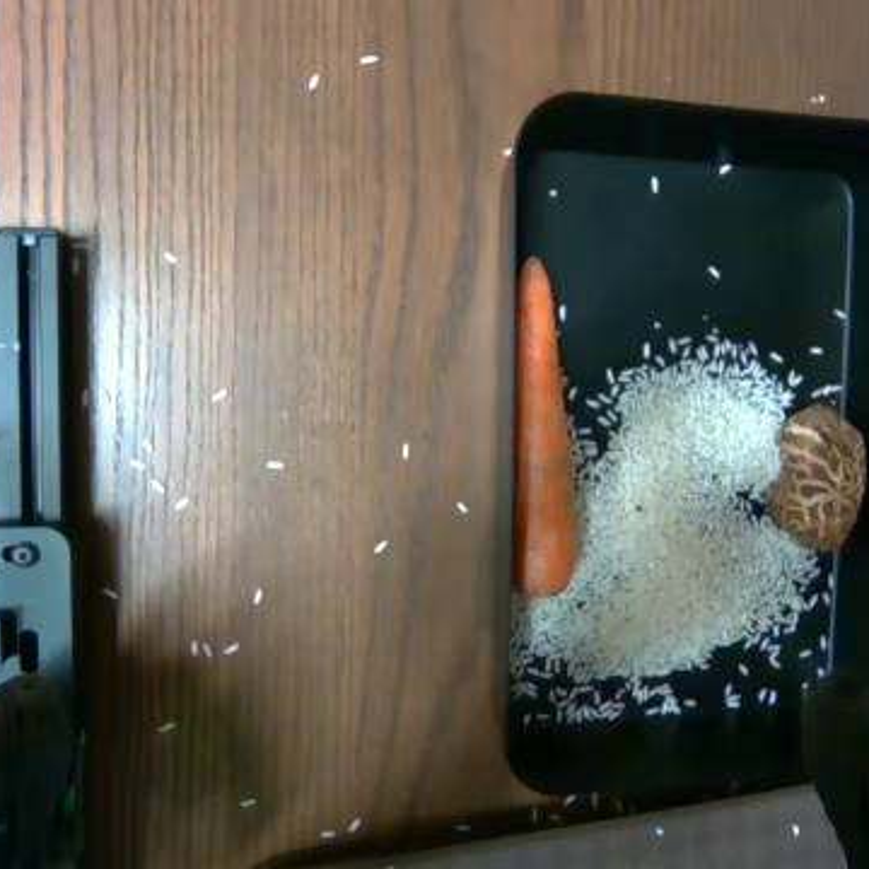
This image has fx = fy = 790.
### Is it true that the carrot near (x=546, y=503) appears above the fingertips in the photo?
yes

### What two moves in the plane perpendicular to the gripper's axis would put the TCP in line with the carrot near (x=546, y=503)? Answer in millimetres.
43 millimetres to the right, 87 millimetres down

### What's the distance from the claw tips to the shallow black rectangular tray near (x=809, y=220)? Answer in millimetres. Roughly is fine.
332 millimetres

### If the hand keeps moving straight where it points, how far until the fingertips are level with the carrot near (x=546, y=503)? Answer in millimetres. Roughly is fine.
195 millimetres

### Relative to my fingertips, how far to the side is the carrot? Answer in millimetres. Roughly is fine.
43 millimetres to the right

